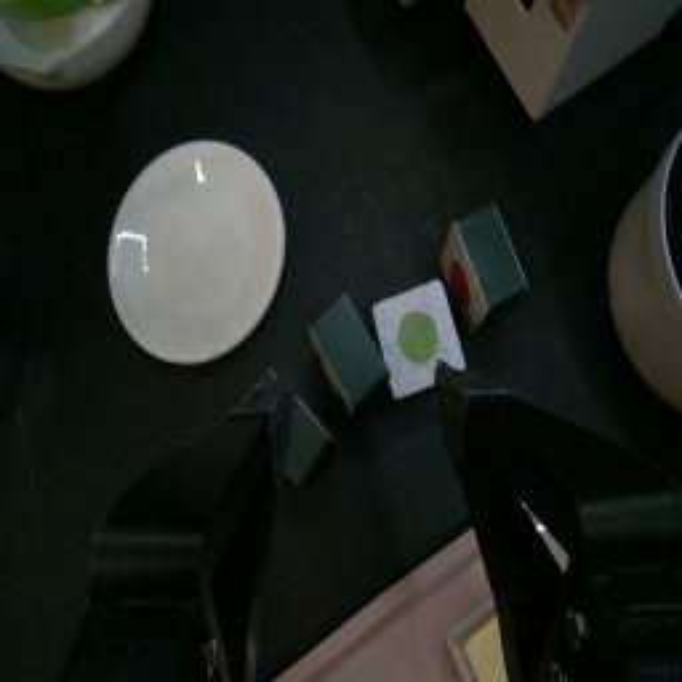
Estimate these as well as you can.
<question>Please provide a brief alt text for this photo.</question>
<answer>A black two-fingered gripper is positioned above a dark surface holding small blocks, a white plate and several containers.</answer>
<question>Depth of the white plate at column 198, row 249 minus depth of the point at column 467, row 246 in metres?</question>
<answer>0.036</answer>
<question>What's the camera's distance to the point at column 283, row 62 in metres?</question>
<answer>0.260</answer>
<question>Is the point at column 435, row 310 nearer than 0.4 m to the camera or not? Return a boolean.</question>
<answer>True</answer>
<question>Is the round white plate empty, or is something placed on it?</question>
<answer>The round white plate is empty.</answer>
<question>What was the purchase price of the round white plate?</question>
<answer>The price of the plate cannot be determined from the photo.</answer>
